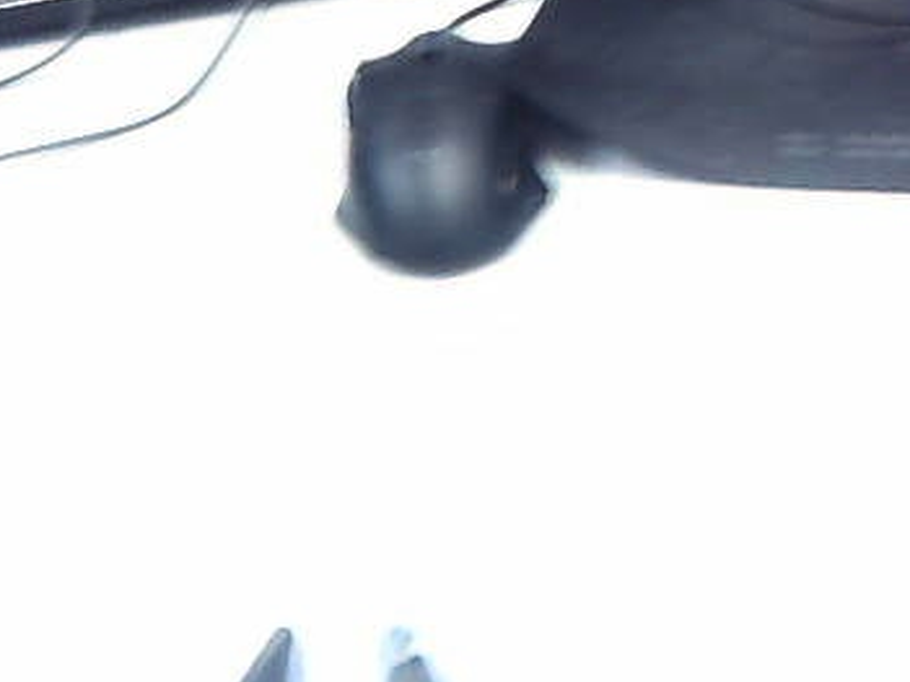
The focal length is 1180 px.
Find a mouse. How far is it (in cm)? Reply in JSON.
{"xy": [444, 195], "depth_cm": 33.9}
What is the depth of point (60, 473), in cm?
30.0
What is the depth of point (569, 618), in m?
0.247
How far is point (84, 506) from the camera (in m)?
0.289
